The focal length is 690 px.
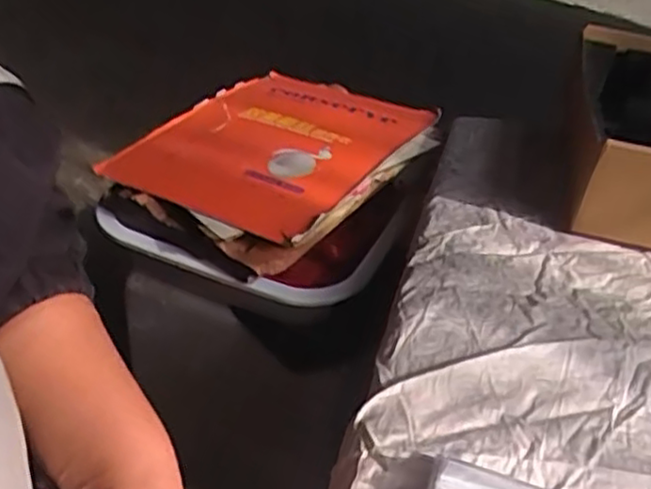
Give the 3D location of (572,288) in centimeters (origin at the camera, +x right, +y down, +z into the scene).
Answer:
(19.3, 3.4, 53.8)

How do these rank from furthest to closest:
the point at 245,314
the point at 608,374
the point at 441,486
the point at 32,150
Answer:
1. the point at 245,314
2. the point at 608,374
3. the point at 441,486
4. the point at 32,150

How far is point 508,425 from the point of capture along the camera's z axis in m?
0.421

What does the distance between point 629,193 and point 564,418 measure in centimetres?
22.7

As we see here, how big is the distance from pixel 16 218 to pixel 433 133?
0.559 m

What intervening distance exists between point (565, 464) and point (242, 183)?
1.292 ft

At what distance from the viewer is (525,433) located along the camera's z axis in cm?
41.4

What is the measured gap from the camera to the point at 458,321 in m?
0.497

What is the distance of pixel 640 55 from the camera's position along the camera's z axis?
83.8 centimetres

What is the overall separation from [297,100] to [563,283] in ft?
1.365

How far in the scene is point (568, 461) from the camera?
1.309 feet

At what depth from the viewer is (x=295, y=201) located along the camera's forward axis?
25.03 inches

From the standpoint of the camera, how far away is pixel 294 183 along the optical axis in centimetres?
65.9

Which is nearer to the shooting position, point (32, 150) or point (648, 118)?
point (32, 150)

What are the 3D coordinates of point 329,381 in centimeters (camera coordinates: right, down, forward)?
(0.4, 13.5, 67.8)

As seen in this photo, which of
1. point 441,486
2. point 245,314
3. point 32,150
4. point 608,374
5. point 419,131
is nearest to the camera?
point 32,150

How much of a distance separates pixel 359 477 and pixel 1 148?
0.840ft

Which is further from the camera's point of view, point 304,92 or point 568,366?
point 304,92

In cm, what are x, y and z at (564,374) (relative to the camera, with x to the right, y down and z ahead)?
(15.9, 8.7, 45.7)

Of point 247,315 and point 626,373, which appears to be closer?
point 626,373

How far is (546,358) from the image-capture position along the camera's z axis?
0.467 metres

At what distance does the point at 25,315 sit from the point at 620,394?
0.363 m

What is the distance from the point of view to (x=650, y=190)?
0.553 m
